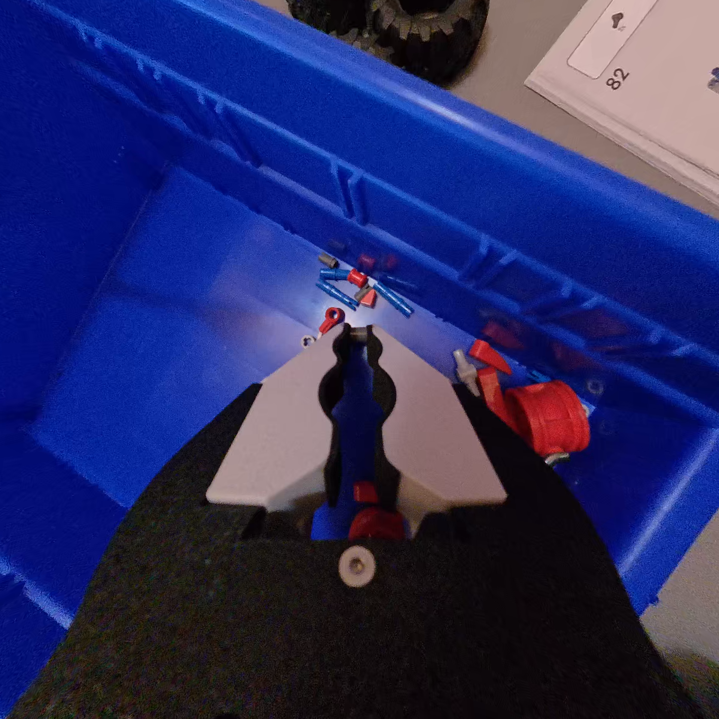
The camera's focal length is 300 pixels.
<question>I'd like the distance from the camera to the blue bin near column 428, row 155. [millimeters] No need to be exact. Number only.</question>
<answer>63</answer>
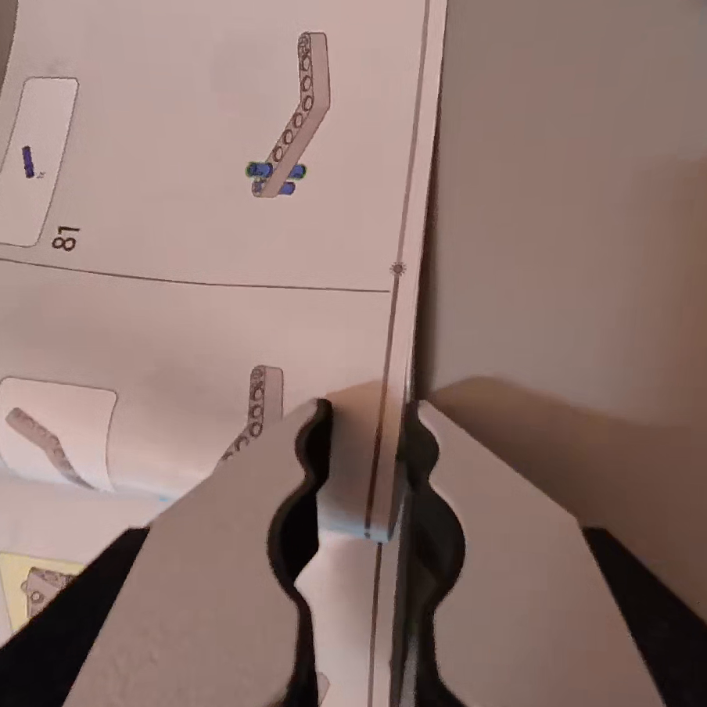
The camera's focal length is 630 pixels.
<question>I'd like the distance from the camera to the open instruction booklet near column 190, row 90. [millimeters] No need to be exact. Number only.</question>
<answer>194</answer>
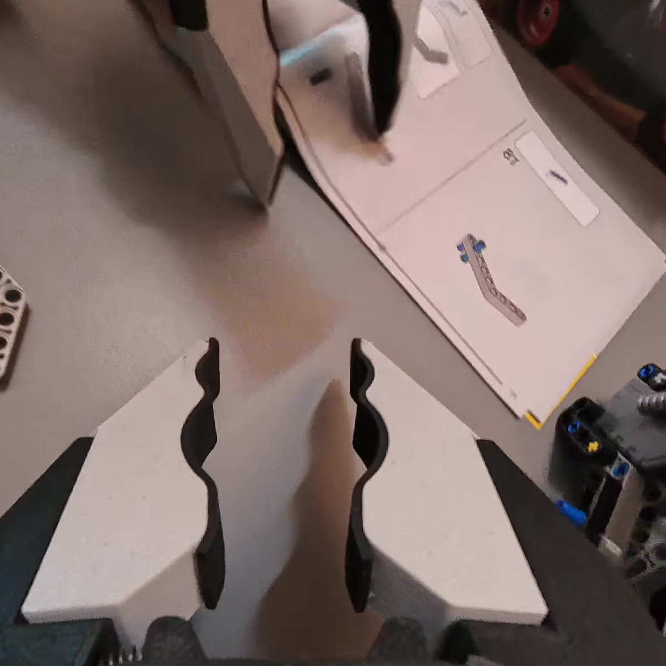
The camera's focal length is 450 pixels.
<question>I'd like the distance from the camera to the open white instruction booklet near column 522, row 217. [millimeters] No need to be exact. Number only.</question>
<answer>231</answer>
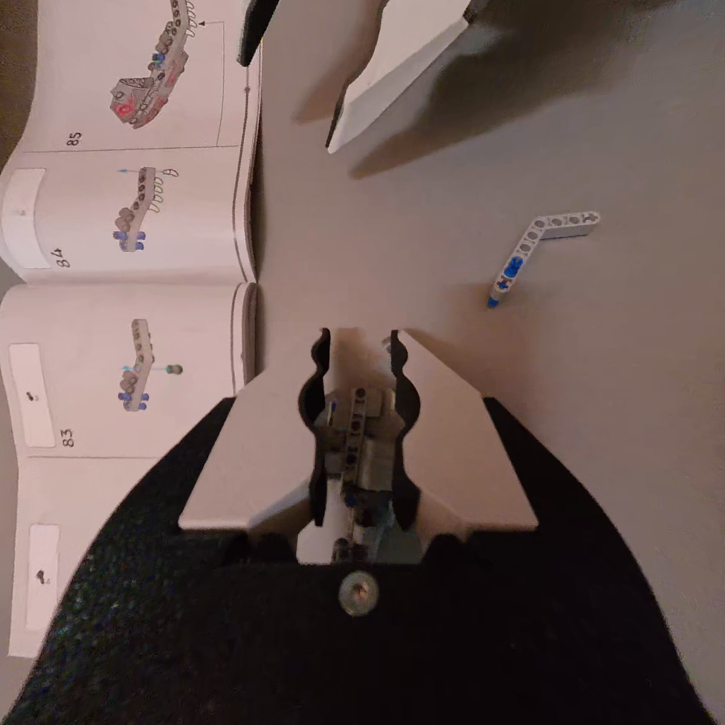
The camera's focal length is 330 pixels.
<question>I'd like the distance from the camera to the open instruction booklet near column 98, row 214. [millimeters] No need to be exact. Number only.</question>
<answer>162</answer>
